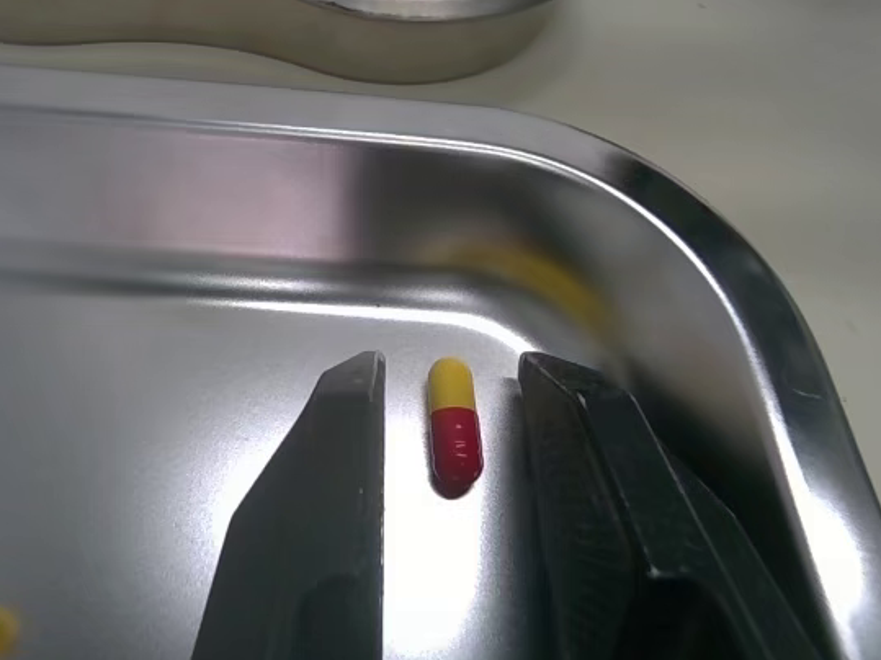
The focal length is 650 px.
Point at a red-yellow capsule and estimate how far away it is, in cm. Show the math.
Pixel: (451, 392)
Endpoints: (452, 358), (459, 493)
Span in pixels = sqrt((459 - 452)**2 + (493 - 358)**2) = 135 px
Actual span ~ 2.2 cm
Depth = focal length * actual span / span in pixels = 650 * 2.2 / 135 = 10.6 cm
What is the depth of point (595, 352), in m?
0.108
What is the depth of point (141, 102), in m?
0.100
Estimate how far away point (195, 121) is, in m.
0.099
